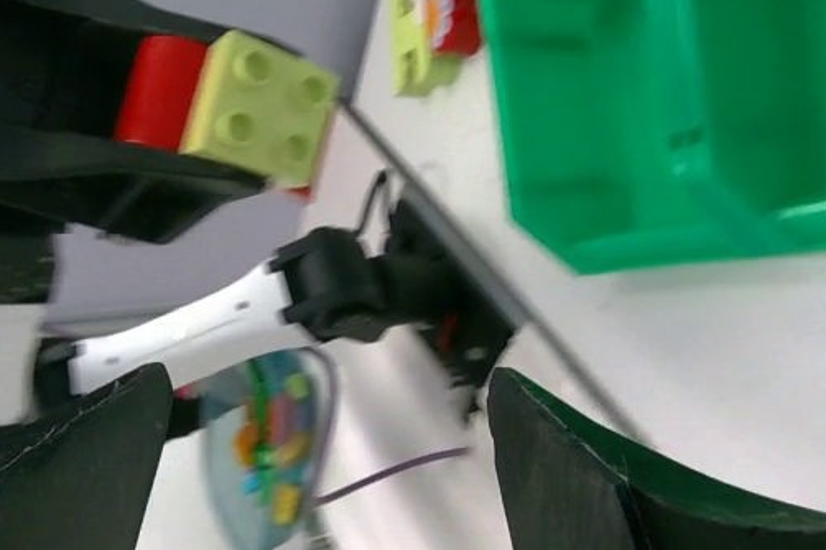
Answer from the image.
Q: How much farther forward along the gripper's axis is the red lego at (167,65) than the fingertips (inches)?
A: 3.2in
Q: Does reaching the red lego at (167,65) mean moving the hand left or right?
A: left
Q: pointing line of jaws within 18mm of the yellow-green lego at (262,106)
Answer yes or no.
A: no
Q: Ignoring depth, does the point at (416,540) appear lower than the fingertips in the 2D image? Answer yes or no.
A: yes
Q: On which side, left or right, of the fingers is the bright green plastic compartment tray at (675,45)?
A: right
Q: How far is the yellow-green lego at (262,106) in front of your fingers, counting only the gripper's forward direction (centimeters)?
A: 6.2cm
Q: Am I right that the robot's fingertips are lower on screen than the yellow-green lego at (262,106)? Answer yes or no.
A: yes
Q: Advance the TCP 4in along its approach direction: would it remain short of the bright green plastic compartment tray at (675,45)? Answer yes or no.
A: yes
